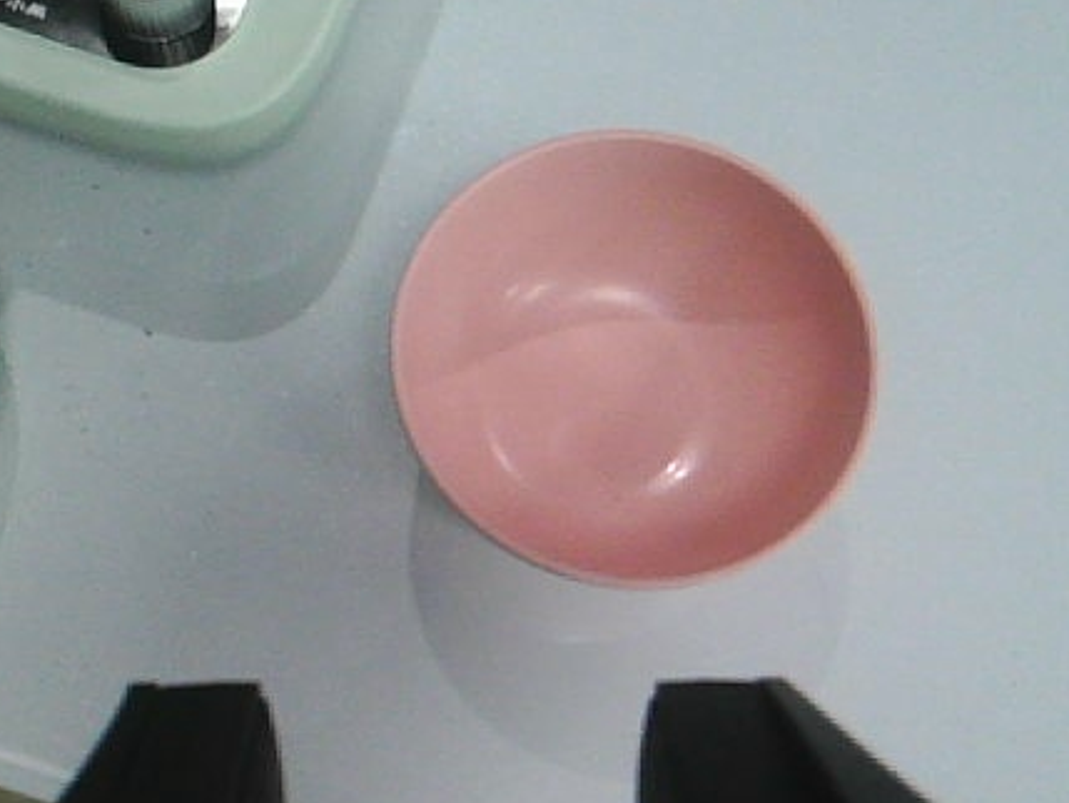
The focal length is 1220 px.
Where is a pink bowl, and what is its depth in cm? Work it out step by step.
Pixel: (634, 372)
Edge pixels: (416, 449), (847, 264)
Size in the image = sqrt((847 - 416)**2 + (449 - 264)**2) = 469 px
Actual size ~ 13.2 cm
Distance = focal length * actual size / size in the image = 1220 * 13.2 / 469 = 34.3 cm
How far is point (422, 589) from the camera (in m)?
0.378
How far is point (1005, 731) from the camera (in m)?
0.371
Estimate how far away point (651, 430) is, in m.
0.378
